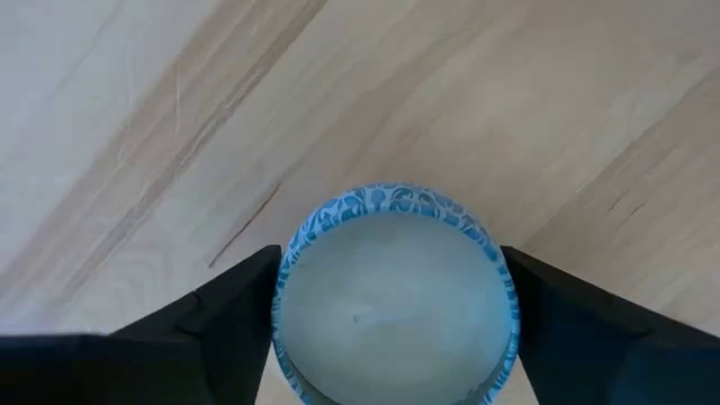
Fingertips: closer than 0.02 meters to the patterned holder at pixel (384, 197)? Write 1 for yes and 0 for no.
0
